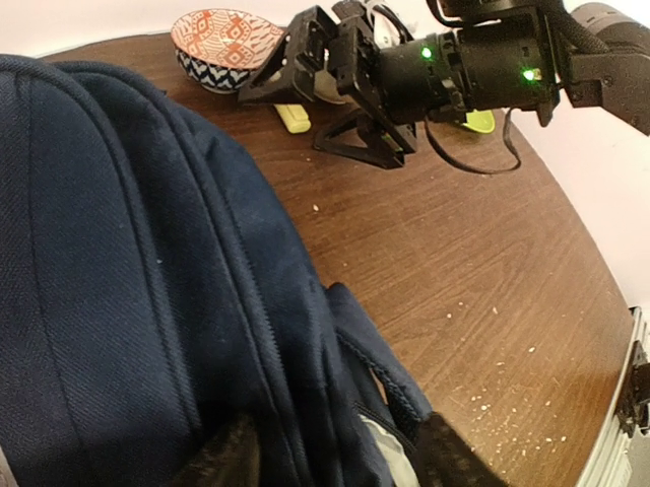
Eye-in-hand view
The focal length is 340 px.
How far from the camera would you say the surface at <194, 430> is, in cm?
about 7.5 cm

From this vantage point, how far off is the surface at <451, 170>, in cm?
about 39.4 cm

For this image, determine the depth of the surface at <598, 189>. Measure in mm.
about 531 mm

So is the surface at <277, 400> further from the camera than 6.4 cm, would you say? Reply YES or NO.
YES

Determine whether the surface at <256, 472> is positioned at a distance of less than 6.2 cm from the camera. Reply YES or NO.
NO

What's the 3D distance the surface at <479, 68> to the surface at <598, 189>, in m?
about 0.576 m

